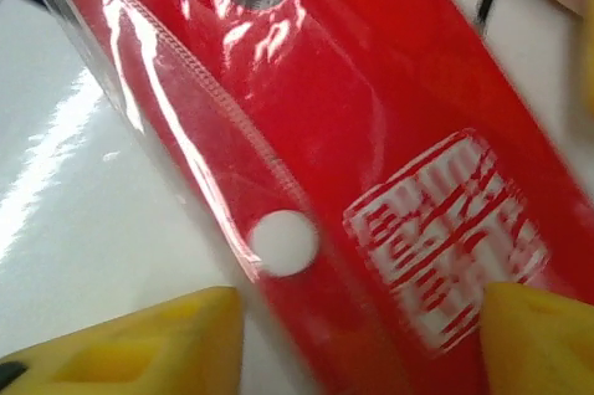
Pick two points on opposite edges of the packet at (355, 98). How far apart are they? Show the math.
Physical span ≈ 7.3 cm
Edge pixels: (202, 202), (469, 23)
Span in pixels = √((469 - 202)² + (202 - 23)²) = 321 px
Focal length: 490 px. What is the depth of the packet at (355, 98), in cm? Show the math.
Depth = focal length · physical span / span in pixels = 490 · 7.3 / 321 = 11.1 cm
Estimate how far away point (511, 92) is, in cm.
11.7
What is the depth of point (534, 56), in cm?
13.2
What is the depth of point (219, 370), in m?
0.080
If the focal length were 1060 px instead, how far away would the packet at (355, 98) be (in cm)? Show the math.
Depth = focal length · physical span / span in pixels = 1060 · 7.3 / 321 = 24.1 cm
